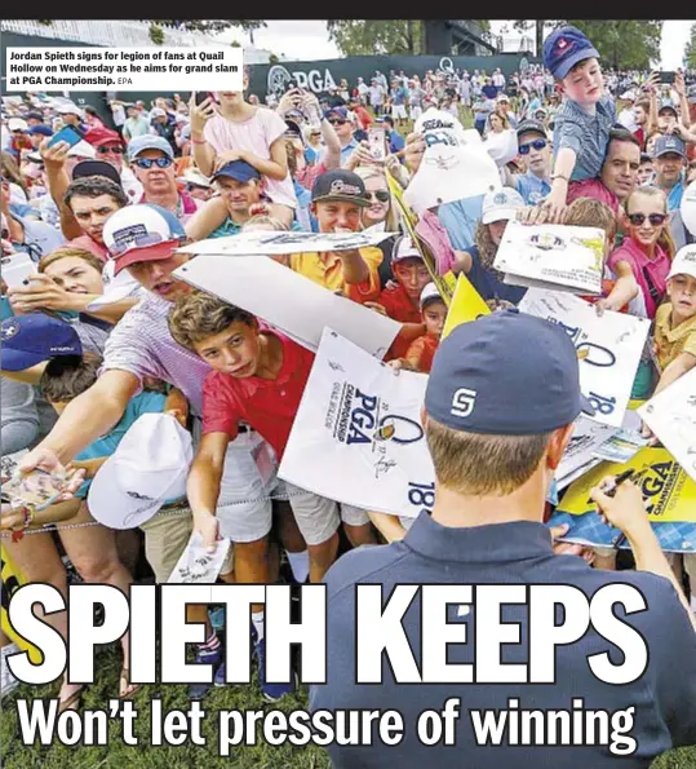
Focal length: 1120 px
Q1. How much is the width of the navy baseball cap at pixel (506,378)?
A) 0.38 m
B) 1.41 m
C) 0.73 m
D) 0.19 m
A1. D

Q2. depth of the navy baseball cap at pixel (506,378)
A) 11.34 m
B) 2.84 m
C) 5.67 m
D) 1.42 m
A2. D

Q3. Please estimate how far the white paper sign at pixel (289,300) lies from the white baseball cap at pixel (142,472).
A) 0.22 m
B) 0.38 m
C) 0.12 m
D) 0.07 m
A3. B

